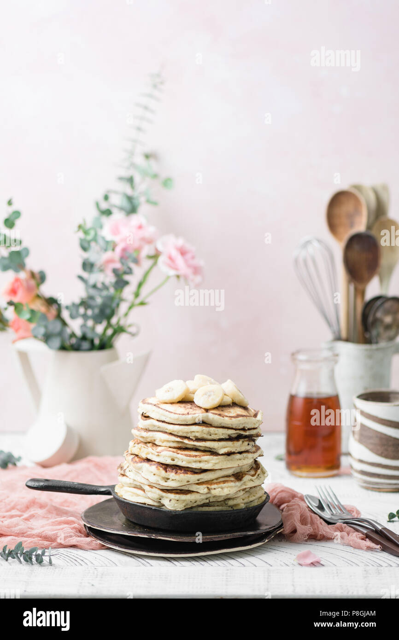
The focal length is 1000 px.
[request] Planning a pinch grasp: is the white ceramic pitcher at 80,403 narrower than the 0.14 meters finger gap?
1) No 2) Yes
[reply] 1) No
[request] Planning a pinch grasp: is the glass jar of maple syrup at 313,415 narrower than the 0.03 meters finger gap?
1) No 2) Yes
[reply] 1) No
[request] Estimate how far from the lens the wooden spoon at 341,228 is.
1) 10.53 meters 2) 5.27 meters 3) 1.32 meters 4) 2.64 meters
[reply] 3) 1.32 meters
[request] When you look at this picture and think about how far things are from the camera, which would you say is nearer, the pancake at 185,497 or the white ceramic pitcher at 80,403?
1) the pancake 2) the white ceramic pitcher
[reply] 1) the pancake
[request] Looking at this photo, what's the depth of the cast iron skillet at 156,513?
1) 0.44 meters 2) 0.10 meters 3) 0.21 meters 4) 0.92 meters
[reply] 4) 0.92 meters
